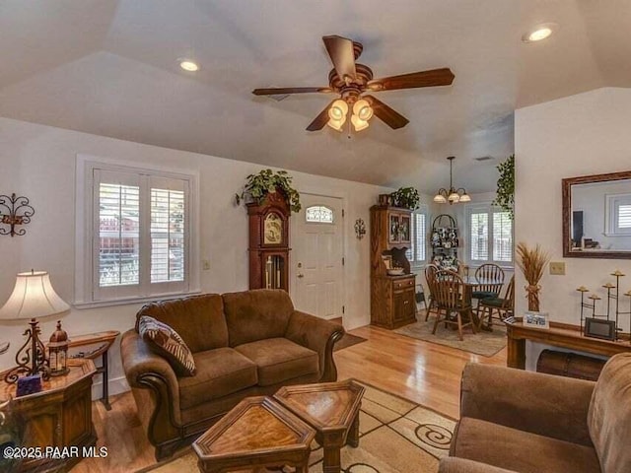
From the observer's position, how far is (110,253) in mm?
3172

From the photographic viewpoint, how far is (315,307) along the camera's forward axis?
5008 millimetres

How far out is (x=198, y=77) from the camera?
2.71 m

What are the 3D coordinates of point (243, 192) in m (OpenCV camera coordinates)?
(-0.91, -0.55, 4.14)

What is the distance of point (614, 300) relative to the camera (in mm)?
2682

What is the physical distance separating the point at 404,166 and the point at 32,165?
479cm

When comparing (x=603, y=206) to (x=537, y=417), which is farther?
(x=603, y=206)

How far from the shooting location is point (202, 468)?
148 centimetres

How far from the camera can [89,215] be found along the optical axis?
304cm

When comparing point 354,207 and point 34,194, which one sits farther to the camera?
point 354,207

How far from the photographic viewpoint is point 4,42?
191 cm

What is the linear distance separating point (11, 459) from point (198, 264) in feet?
7.62

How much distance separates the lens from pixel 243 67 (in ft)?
8.34

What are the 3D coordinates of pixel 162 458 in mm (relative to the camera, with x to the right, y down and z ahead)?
(-1032, 1497, 2215)

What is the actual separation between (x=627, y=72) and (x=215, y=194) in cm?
385

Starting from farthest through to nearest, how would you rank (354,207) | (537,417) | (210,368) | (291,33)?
(354,207) → (210,368) → (291,33) → (537,417)

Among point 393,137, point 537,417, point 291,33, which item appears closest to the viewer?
point 537,417

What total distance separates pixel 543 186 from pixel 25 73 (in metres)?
4.31

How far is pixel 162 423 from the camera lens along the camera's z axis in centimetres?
222

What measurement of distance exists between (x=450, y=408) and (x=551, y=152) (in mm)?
2466

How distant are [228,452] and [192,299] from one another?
71.8 inches

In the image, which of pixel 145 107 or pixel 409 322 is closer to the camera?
pixel 145 107

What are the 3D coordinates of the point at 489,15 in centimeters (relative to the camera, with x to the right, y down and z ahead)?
(102, -129, 192)
